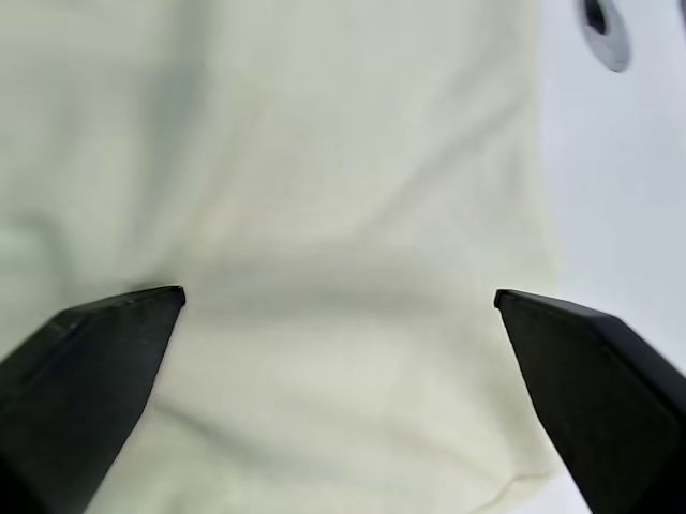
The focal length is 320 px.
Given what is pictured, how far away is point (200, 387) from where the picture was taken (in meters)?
0.096

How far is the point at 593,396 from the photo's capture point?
0.061m

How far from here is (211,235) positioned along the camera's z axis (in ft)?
0.323

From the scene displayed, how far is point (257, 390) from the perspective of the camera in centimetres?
10.3

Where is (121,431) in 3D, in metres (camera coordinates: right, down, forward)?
(-0.050, 0.036, 0.074)

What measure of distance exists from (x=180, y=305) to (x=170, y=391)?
2.5 centimetres

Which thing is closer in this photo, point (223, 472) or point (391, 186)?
point (223, 472)

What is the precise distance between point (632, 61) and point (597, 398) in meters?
0.280

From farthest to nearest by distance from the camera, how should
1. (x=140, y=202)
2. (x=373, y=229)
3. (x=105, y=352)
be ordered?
(x=373, y=229) > (x=140, y=202) > (x=105, y=352)

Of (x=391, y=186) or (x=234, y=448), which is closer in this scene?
(x=234, y=448)

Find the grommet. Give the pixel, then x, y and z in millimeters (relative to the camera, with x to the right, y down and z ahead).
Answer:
[600,23], at (172, -168, 212)

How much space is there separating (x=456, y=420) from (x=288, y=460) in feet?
0.236

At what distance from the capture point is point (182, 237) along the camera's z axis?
9.5 centimetres

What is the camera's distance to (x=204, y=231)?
0.098 meters

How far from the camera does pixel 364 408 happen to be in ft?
0.394

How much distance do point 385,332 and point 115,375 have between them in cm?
8.5

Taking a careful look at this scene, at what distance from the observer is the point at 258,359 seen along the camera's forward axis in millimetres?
104

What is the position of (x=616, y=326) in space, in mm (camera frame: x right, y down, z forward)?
(52, 10, 62)
